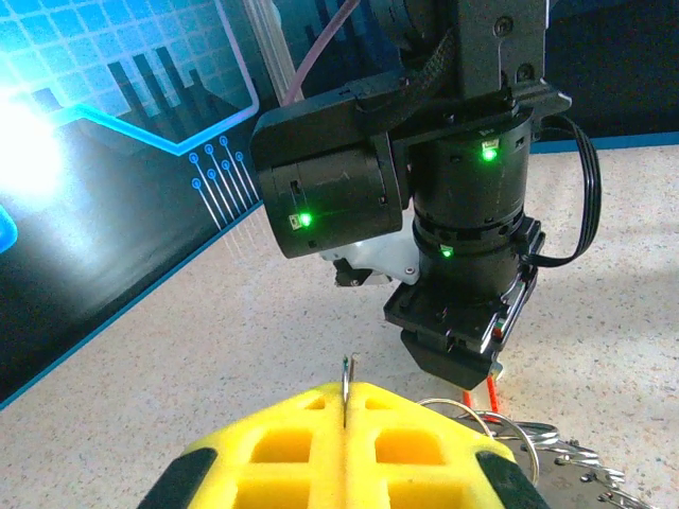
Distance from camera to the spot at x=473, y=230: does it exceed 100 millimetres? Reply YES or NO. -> YES.
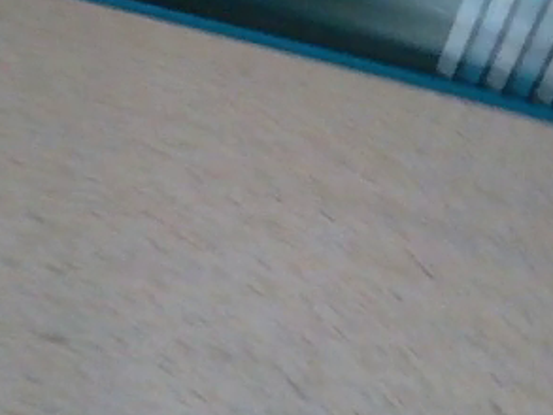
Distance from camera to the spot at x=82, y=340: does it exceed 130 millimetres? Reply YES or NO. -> YES.
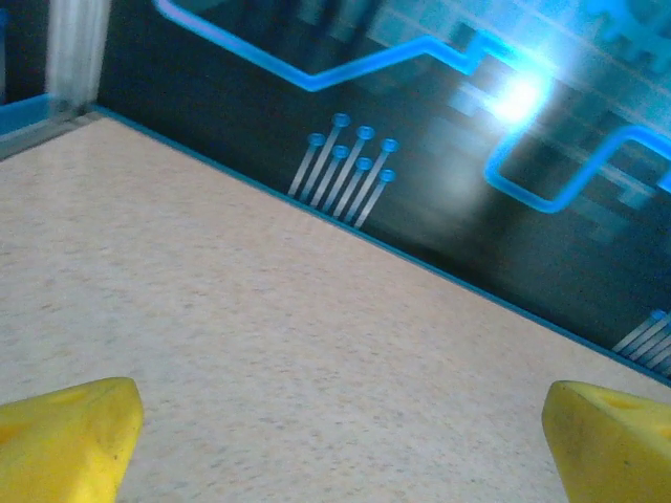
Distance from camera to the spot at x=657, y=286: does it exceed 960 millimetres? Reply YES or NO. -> NO.
